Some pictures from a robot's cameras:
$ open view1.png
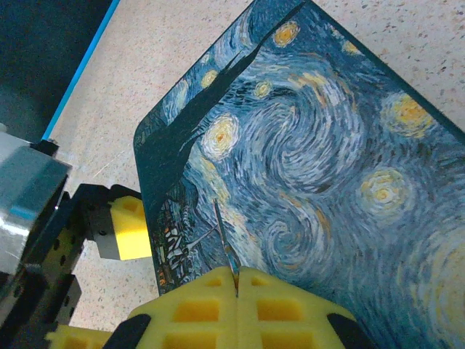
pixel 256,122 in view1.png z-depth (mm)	125
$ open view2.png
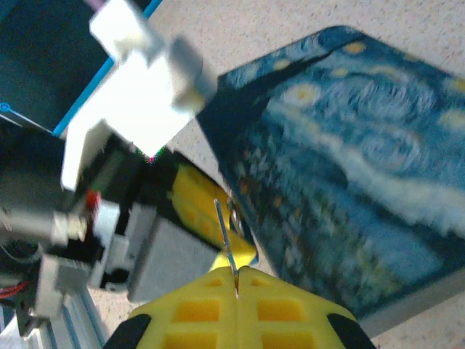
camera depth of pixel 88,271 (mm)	116
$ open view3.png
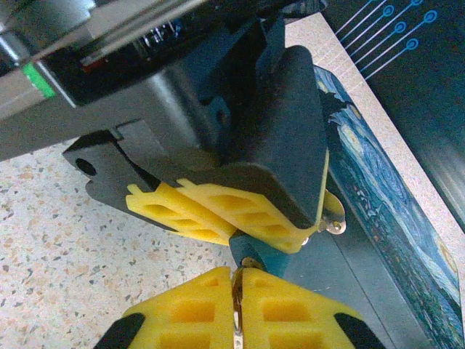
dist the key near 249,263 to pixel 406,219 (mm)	124
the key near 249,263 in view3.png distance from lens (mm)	98
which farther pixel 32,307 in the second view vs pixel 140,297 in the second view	pixel 32,307 in the second view
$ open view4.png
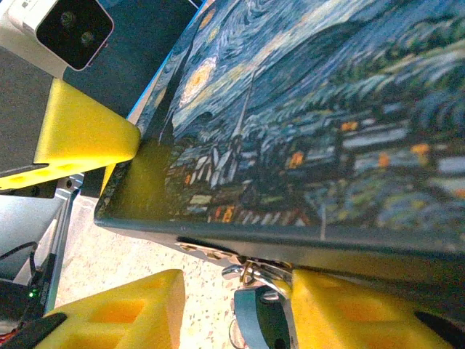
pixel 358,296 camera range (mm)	71
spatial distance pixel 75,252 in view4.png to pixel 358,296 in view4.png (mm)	439
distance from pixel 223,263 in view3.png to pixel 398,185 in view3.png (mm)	129
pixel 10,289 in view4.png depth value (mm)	392
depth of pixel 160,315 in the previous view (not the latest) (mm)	64
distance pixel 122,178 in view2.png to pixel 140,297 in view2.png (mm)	61
